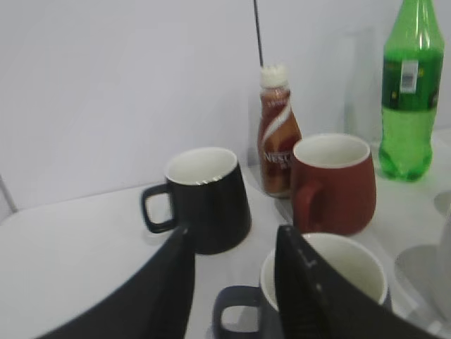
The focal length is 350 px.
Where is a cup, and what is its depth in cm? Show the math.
Location: (204, 186)
Edges: (143, 215), (245, 192)
Span in pixels = √((245 − 143)² + (215 − 192)²) = 105 px
Physical span ≈ 11.2 cm
Depth = focal length × physical span / span in pixels = 350 × 11.2 / 105 = 37.3 cm
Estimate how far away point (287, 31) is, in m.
0.470
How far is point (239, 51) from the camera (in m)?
0.471
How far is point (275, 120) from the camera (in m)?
0.416
